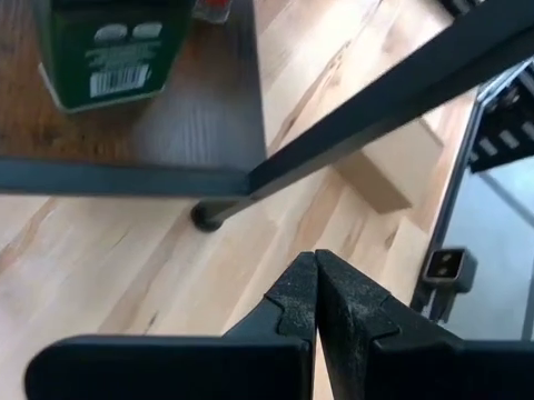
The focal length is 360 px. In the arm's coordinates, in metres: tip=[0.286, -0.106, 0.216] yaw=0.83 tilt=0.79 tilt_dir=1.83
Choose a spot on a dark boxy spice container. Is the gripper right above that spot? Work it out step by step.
Dark boxy spice container: at (110, 39)
Spot straight below the gripper: (161, 293)
Offset right in the image ≈ -0.064 m
Offset up in the image ≈ 0.098 m
Image right, in the arm's axes = (cos(yaw), sin(yaw)) = (cos(0.83), sin(0.83)) = (0.675, 0.738)
Image up, in the arm's axes = (-sin(yaw), cos(yaw)) = (-0.738, 0.675)
Move = offset right · image right + offset up · image up = -0.064 · (0.675, 0.738) + 0.098 · (-0.738, 0.675) = (-0.116, 0.019) m
Target = tip + move = (0.286, -0.106) + (-0.116, 0.019) = (0.170, -0.087) m
Length of the move = √((-0.116)² + 0.019²) = 0.118 m
Lined up (within 0.02 m)? 0.118 ≥ 0.02, so no
